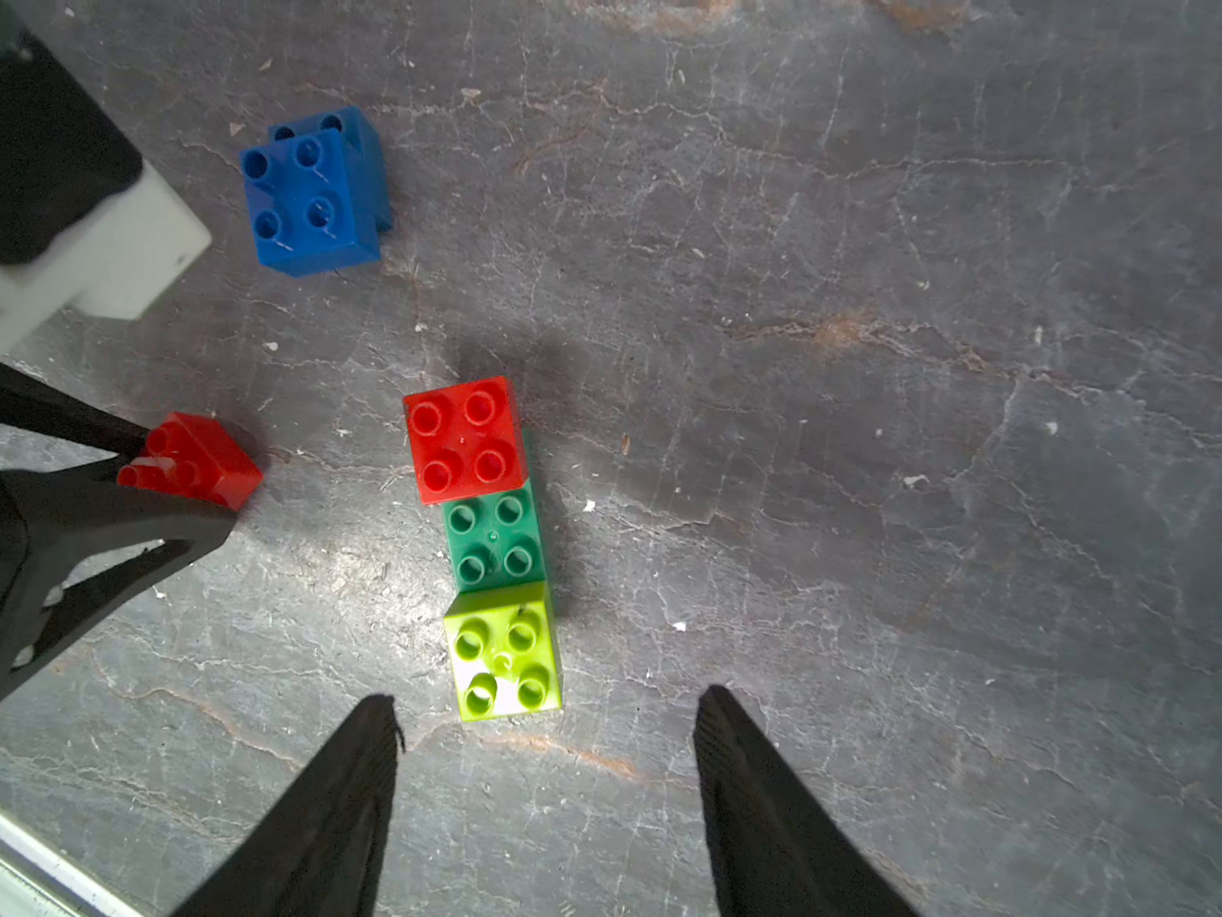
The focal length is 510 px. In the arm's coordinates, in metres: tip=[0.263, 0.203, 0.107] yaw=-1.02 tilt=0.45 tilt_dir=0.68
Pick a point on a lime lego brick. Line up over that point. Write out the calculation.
Lime lego brick: at (498, 622)
Spot straight below the gripper: (556, 621)
Offset right in the image ≈ -0.017 m
Offset up in the image ≈ 0.000 m
Image right, in the arm's axes = (cos(yaw), sin(yaw)) = (cos(-1.02), sin(-1.02)) = (0.523, -0.852)
Image up, in the arm's axes = (-sin(yaw), cos(yaw)) = (0.852, 0.523)
Move = offset right · image right + offset up · image up = -0.017 · (0.523, -0.852) + 0.000 · (0.852, 0.523) = (-0.009, 0.014) m
Goal = tip + move = (0.263, 0.203) + (-0.009, 0.014) = (0.254, 0.217) m
Distance to move = √((-0.009)² + 0.014²) = 0.017 m
Lined up already (within 0.02 m)? 0.017 < 0.02, so yes
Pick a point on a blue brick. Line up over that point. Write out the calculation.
Blue brick: at (315, 176)
Spot straight below the gripper: (556, 621)
Offset right in the image ≈ -0.071 m
Offset up in the image ≈ 0.122 m
Image right, in the arm's axes = (cos(yaw), sin(yaw)) = (cos(-1.02), sin(-1.02)) = (0.523, -0.852)
Image up, in the arm's axes = (-sin(yaw), cos(yaw)) = (0.852, 0.523)
Move = offset right · image right + offset up · image up = -0.071 · (0.523, -0.852) + 0.122 · (0.852, 0.523) = (0.067, 0.124) m
Goal = tip + move = (0.263, 0.203) + (0.067, 0.124) = (0.330, 0.327) m
Distance to move = √(0.067² + 0.124²) = 0.141 m
Lined up already (within 0.02 m)? 0.141 ≥ 0.02, so no
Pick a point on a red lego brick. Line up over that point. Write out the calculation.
Red lego brick: at (462, 422)
Spot straight below the gripper: (556, 621)
Offset right in the image ≈ -0.029 m
Offset up in the image ≈ 0.056 m
Image right, in the arm's axes = (cos(yaw), sin(yaw)) = (cos(-1.02), sin(-1.02)) = (0.523, -0.852)
Image up, in the arm's axes = (-sin(yaw), cos(yaw)) = (0.852, 0.523)
Move = offset right · image right + offset up · image up = -0.029 · (0.523, -0.852) + 0.056 · (0.852, 0.523) = (0.033, 0.054) m
Goal = tip + move = (0.263, 0.203) + (0.033, 0.054) = (0.296, 0.257) m
Distance to move = √(0.033² + 0.054²) = 0.063 m
Lined up already (within 0.02 m)? 0.063 ≥ 0.02, so no
